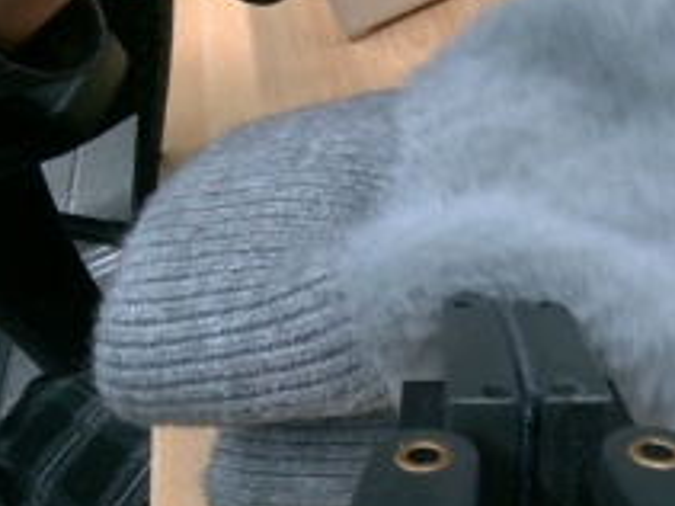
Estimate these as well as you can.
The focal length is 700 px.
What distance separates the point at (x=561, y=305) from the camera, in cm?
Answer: 10.3 centimetres.
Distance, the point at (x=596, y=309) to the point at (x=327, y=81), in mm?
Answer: Looks like 228 millimetres.
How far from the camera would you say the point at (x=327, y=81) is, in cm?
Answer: I'd say 31.4 centimetres.
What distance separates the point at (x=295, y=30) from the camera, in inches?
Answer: That's 14.0 inches.
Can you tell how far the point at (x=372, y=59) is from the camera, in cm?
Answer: The point at (x=372, y=59) sits about 31.2 centimetres away.
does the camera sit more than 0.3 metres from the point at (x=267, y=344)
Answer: No.
